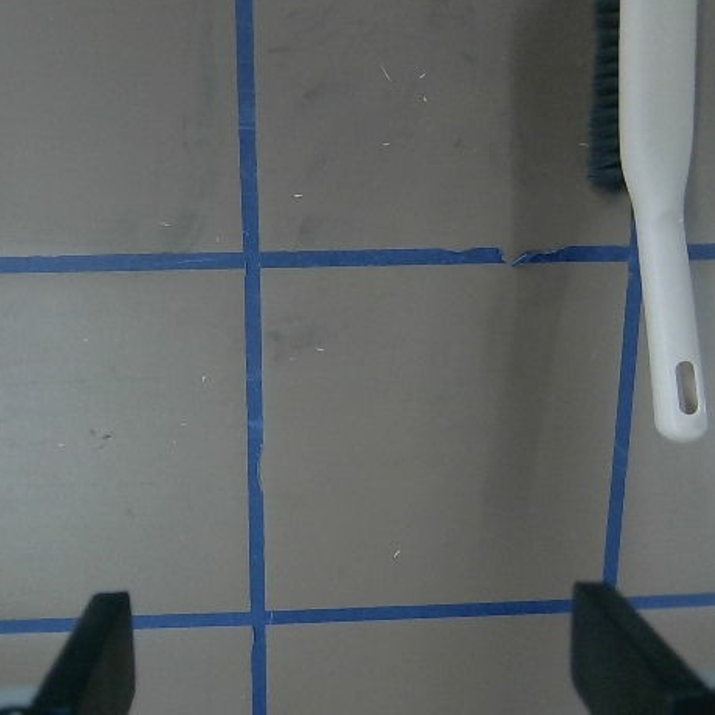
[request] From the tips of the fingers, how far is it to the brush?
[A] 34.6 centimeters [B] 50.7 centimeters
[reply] [A] 34.6 centimeters
